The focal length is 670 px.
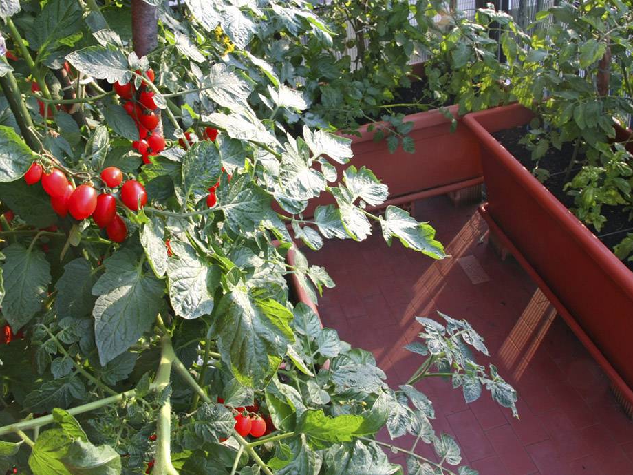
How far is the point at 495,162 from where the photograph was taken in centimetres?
249

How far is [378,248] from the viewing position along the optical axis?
278cm

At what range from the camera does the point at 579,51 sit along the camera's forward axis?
6.71ft

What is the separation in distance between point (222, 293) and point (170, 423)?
0.19 m

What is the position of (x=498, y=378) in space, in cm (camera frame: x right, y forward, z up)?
(38, 139, -29)

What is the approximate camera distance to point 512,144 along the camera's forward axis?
8.58ft

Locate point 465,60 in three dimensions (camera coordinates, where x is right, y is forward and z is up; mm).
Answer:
(552, 2488, 653)

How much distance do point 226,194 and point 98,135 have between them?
18cm

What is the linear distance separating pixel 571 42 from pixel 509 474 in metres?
1.36

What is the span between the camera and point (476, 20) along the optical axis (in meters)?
2.57

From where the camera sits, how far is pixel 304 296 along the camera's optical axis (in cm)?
182

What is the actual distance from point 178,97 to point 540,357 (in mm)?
1569

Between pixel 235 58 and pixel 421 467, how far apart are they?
0.96m

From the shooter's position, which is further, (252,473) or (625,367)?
(625,367)

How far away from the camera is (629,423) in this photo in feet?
6.67

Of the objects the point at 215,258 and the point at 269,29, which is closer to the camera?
the point at 215,258

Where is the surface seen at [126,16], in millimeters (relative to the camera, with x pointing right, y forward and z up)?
(-304, 1086, 354)

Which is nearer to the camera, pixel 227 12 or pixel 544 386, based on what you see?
pixel 227 12

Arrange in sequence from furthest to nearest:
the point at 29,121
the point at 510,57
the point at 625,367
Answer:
the point at 510,57
the point at 625,367
the point at 29,121

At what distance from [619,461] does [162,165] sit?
1666 mm

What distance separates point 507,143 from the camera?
2628 mm

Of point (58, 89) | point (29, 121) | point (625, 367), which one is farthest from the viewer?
point (625, 367)

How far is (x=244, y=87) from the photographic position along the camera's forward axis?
1013mm
